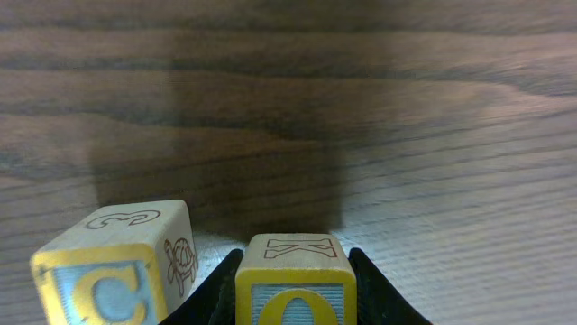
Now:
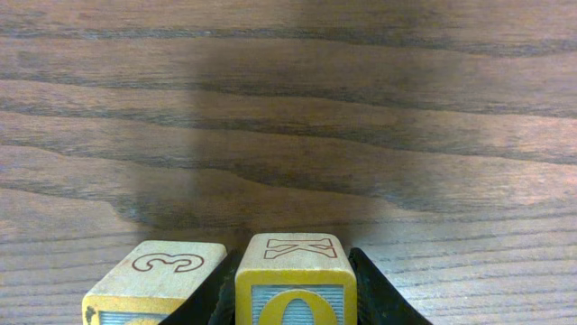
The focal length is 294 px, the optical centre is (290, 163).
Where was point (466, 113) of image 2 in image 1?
[334, 33]
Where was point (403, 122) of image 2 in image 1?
[270, 47]
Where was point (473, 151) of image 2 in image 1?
[347, 72]
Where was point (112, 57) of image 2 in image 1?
out of view
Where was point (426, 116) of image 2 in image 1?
[293, 38]
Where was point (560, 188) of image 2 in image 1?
[438, 105]
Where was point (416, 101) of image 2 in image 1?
[280, 24]
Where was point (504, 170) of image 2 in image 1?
[381, 90]
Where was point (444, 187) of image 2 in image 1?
[323, 112]
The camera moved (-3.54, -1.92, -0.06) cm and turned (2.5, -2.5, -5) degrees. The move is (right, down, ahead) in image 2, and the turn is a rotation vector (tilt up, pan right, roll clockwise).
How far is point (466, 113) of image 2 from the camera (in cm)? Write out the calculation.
Match in image 1: (334, 33)
Lens distortion: small
Without the rotation = (334, 33) rotated by (-2.5, 2.5, 5) degrees = (357, 52)
Shift in x = 357 − 466 = -109 px
Pixels from centre = 357 − 290 = 67 px
Depth = (focal length × move right − pixels from centre × move ahead) / shift = (294 × (-3.54) − 67 × (-0.06)) / (-109) = (-1040.76 − (-4.02)) / (-109) = -1036.74 / (-109) = 9.5 cm
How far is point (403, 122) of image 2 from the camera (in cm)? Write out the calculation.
Match in image 1: (270, 47)
Lens distortion: small
Without the rotation = (270, 47) rotated by (-2.5, 2.5, 5) degrees = (293, 61)
Shift in x = 293 − 403 = -110 px
Pixels from centre = 293 − 290 = 3 px
Depth = (focal length × move right − pixels from centre × move ahead) / shift = (294 × (-3.54) − 3 × (-0.06)) / (-110) = (-1040.76 − (-0.18)) / (-110) = -1040.58 / (-110) = 9.5 cm
